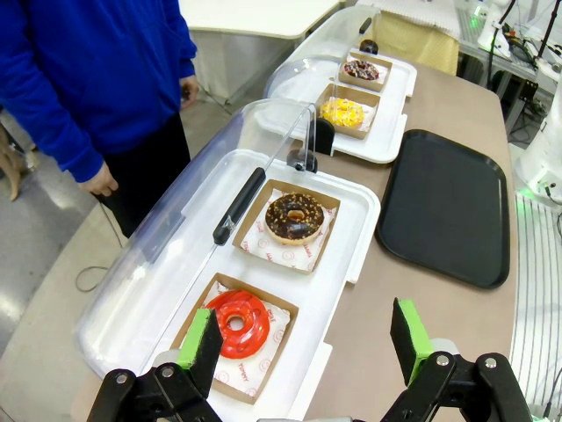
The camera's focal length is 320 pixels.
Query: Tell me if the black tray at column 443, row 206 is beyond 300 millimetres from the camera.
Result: yes
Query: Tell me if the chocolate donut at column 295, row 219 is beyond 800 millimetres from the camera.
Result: no
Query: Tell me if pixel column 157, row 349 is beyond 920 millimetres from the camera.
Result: no
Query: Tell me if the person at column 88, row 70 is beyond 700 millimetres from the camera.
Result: no
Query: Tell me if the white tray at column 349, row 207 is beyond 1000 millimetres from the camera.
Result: no
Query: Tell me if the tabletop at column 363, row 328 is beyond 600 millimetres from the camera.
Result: no
